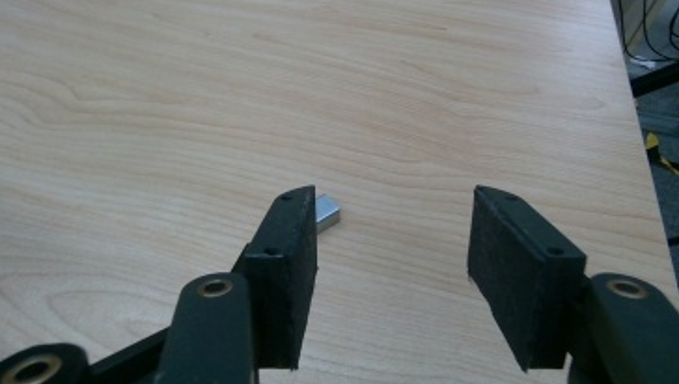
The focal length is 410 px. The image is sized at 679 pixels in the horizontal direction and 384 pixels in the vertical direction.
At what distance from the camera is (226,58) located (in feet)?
0.966

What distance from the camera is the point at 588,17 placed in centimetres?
33.4

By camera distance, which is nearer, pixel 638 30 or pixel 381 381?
pixel 381 381

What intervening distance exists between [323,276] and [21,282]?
0.439 ft

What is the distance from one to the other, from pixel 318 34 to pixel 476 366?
0.257 metres

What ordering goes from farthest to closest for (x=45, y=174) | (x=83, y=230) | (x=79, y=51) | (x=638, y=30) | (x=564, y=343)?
1. (x=638, y=30)
2. (x=79, y=51)
3. (x=45, y=174)
4. (x=83, y=230)
5. (x=564, y=343)

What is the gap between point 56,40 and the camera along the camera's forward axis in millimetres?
311

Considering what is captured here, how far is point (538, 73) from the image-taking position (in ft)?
0.928

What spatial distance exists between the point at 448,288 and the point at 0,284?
0.199m

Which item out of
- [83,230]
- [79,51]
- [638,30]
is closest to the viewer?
[83,230]

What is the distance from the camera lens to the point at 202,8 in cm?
34.1

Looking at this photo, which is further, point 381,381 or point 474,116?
point 474,116

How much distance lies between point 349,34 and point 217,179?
0.166 m

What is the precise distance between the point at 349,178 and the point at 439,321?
0.293 feet

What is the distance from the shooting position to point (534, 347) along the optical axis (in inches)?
2.84

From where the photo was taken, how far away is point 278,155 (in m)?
0.234

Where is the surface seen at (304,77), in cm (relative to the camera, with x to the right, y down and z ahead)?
(-2.3, -7.9, 28.0)

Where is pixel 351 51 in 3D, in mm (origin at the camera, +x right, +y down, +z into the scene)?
(9, -104, 300)

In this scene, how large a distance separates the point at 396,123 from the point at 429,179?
4.8cm

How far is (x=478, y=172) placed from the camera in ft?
0.734

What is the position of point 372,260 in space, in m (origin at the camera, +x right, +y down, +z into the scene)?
(0.016, 0.032, 0.190)

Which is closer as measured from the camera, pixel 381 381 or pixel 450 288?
pixel 381 381

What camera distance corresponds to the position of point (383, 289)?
18.0 centimetres
